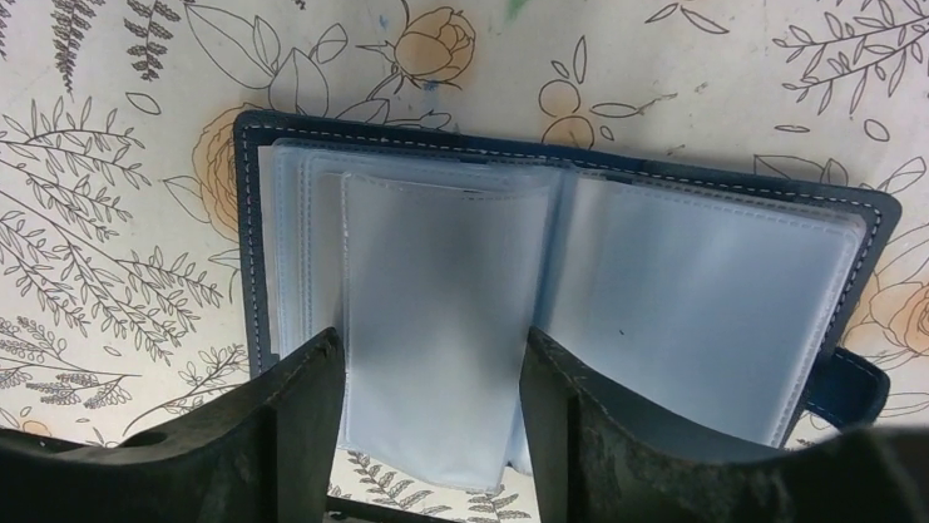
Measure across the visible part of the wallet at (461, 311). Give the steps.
Actual size ≈ 17.2 cm
Opposite edges: (243, 285), (862, 359)
Apparent size = sqrt((862 - 243)^2 + (359 - 285)^2) = 623 px
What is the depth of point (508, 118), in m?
0.132
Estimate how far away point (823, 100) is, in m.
0.124
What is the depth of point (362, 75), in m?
0.131
